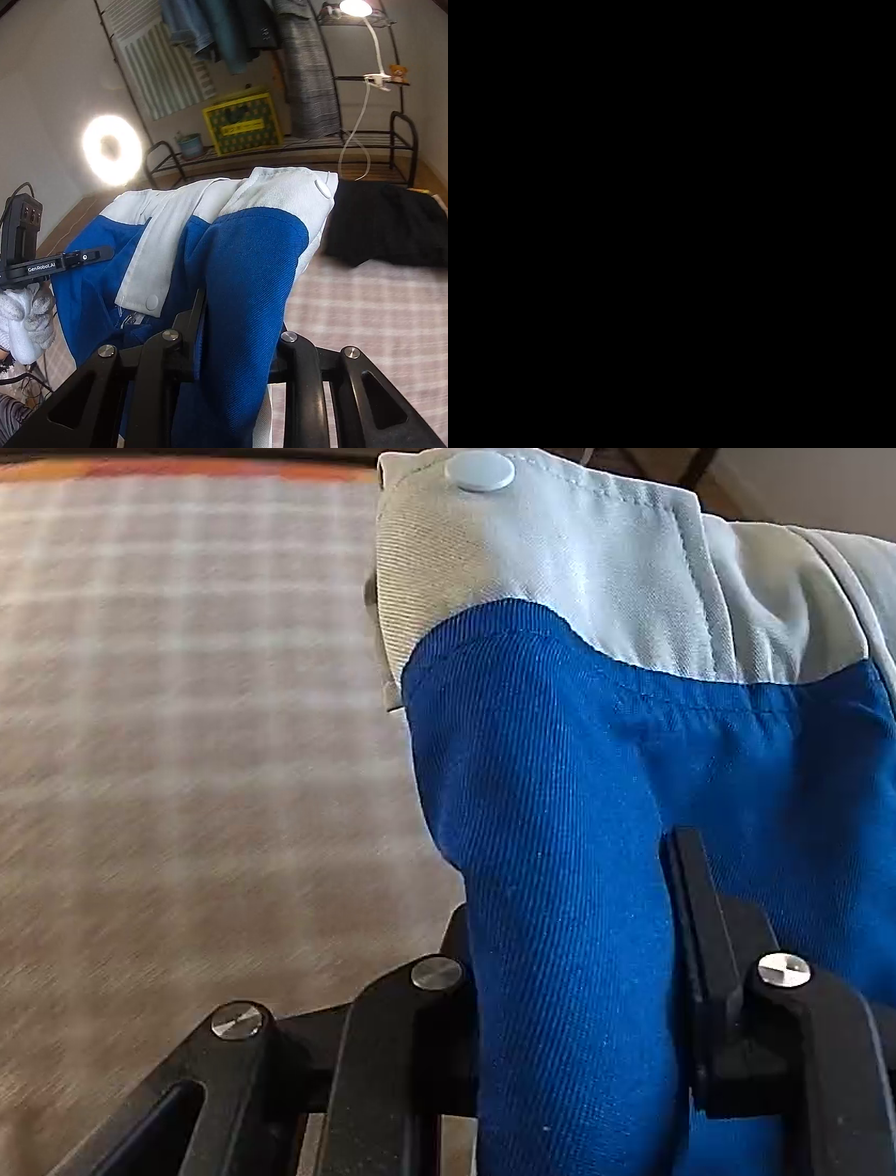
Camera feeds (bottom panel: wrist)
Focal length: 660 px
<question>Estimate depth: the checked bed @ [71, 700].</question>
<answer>28.1 cm.</answer>
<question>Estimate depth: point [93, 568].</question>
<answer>32.2 cm.</answer>
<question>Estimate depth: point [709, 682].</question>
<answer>12.9 cm.</answer>
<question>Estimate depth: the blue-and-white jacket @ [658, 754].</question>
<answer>12.3 cm.</answer>
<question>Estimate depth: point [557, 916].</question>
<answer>7.7 cm.</answer>
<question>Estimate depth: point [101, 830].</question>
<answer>25.8 cm.</answer>
